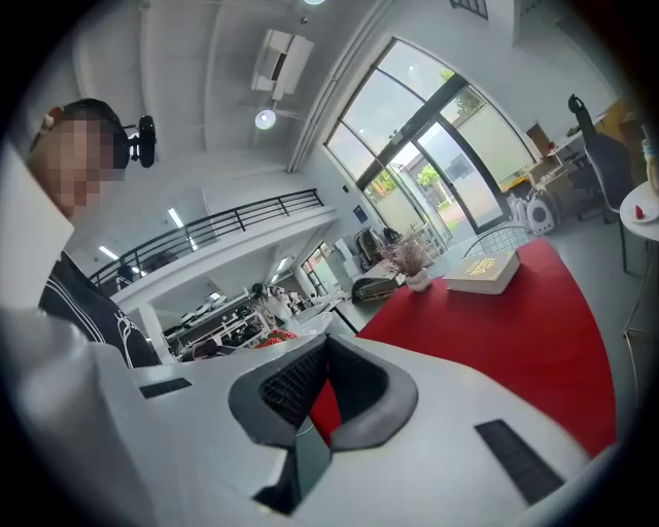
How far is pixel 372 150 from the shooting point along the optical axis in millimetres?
3349

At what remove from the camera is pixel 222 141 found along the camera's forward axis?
338.3cm

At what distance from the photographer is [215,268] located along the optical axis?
111.90 inches

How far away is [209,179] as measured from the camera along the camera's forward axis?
11.362ft

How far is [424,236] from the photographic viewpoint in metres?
3.055

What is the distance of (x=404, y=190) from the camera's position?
3.264 m

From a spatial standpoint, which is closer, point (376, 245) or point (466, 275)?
point (466, 275)

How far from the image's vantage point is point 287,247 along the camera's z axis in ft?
15.756

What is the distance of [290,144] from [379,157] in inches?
122.77

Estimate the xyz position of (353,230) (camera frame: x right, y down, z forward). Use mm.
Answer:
(706, -901, 4483)

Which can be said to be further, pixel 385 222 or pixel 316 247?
pixel 316 247

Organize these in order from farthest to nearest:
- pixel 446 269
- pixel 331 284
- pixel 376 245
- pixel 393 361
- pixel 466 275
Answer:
pixel 331 284
pixel 376 245
pixel 446 269
pixel 466 275
pixel 393 361

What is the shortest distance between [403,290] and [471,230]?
3.337 m

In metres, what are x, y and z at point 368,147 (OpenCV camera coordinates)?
(0.974, -2.866, 3.377)

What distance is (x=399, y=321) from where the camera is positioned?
0.530m

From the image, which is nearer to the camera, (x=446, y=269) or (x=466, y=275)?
(x=466, y=275)

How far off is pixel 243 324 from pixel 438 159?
5.279m

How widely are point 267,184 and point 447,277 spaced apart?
197.26 inches

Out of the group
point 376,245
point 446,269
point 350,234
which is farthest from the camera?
point 350,234

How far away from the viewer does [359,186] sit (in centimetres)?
409.3

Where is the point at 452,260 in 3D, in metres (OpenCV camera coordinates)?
(2.353, 0.005, 2.528)

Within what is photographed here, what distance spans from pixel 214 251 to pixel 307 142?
3.923 meters

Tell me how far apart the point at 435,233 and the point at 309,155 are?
434.7 cm
